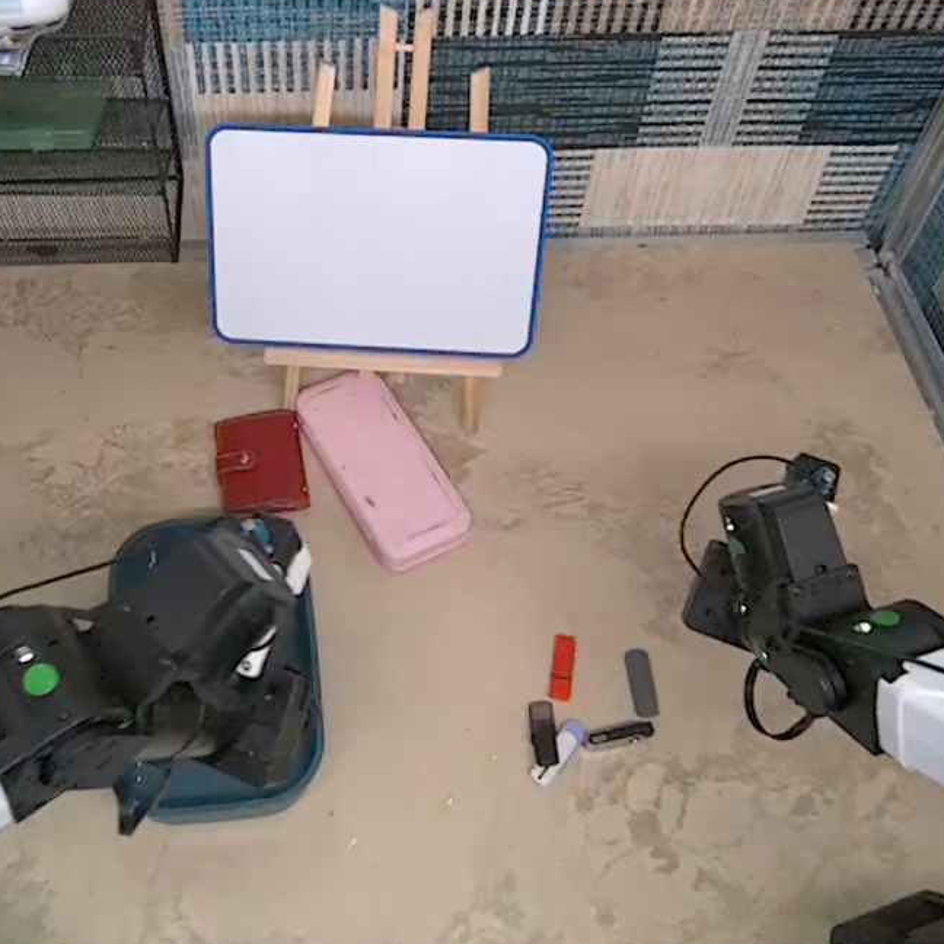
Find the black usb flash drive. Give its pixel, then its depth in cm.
(539, 716), 89.5 cm
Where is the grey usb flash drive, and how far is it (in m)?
(638, 660), 0.929 m
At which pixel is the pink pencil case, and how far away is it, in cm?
(399, 494), 100.0 cm
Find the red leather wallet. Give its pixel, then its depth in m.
(261, 469), 1.032 m
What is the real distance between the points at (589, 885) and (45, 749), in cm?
52.2
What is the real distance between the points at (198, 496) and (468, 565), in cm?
25.6
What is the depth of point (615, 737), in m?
0.876
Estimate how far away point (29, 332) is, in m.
1.164
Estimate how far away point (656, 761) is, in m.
0.877
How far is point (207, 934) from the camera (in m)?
0.799
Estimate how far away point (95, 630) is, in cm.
55.5
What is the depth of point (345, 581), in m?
1.020
